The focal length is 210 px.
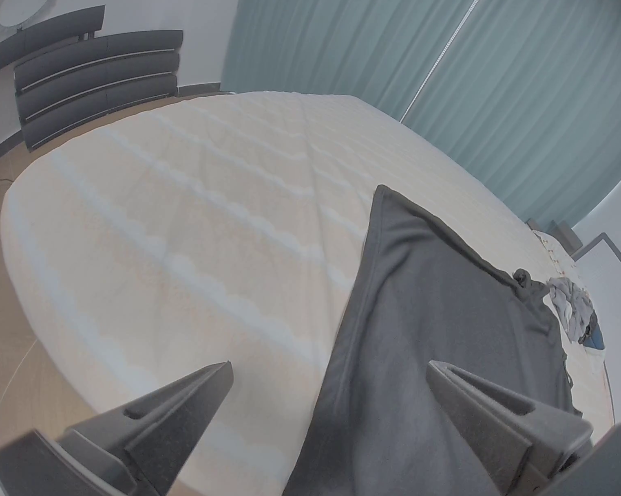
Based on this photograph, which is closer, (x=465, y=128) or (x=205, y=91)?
(x=465, y=128)

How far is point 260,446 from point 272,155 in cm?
31.7

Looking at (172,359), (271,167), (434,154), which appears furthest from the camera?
(434,154)

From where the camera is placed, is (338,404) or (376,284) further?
(376,284)

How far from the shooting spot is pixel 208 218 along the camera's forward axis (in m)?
0.182

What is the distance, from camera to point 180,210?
0.177 meters

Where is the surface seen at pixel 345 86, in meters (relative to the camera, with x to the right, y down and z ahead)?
(0.240, -1.201, 1.342)

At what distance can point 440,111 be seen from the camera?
1.156 m

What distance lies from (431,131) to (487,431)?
5.611 ft

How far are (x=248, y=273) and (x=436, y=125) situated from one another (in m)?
1.662

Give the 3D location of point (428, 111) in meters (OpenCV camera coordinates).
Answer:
(0.791, -0.965, 1.195)

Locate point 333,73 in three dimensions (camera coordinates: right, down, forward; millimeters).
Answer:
(149, -1303, 1318)

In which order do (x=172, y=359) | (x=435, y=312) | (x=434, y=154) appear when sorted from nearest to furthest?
1. (x=172, y=359)
2. (x=435, y=312)
3. (x=434, y=154)

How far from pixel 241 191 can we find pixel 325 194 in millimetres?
104

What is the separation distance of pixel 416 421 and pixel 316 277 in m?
0.145

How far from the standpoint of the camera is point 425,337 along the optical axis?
17.3 cm

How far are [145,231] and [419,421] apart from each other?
267mm

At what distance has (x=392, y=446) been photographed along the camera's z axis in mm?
103

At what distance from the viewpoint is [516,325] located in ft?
0.793

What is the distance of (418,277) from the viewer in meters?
0.220

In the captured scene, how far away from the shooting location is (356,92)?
1.337 m

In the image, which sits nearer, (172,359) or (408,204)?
(172,359)

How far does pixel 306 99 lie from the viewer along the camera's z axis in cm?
60.4
